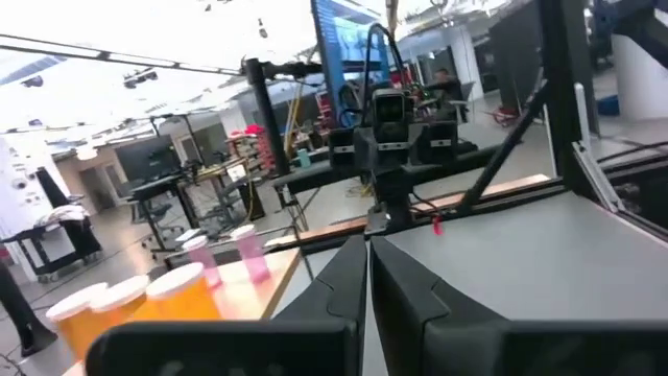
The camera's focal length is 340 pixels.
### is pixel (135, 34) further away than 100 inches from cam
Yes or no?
Yes.

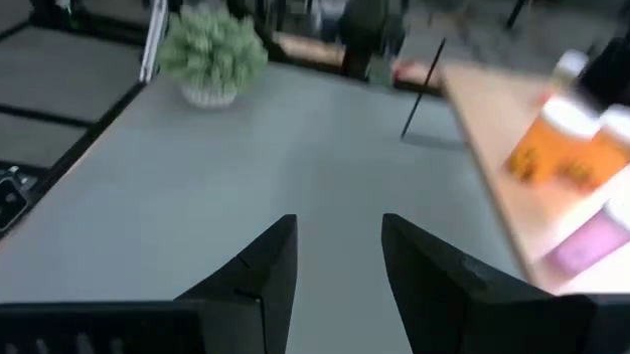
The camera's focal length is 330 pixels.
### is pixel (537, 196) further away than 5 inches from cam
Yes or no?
Yes.

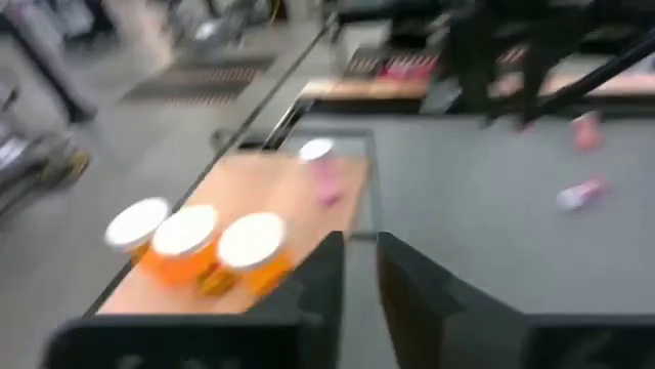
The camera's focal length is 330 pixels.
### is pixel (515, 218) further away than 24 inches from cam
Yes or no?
No.

